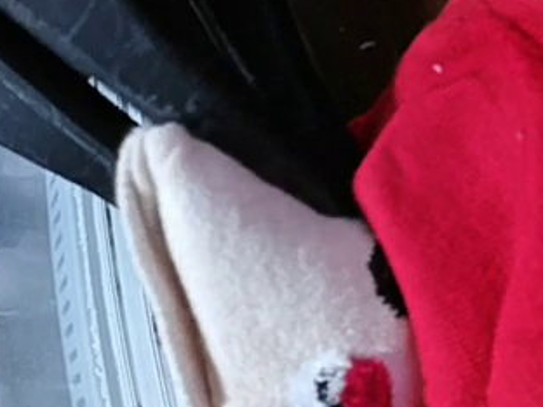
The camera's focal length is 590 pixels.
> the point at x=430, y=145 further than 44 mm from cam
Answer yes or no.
yes
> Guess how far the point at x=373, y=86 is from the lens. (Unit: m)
0.101 m
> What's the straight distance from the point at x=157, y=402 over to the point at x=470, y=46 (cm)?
15.2 cm
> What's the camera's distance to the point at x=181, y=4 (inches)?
3.0 in
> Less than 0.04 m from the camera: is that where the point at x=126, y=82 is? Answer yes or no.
no
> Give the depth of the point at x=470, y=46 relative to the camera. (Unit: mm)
68 mm
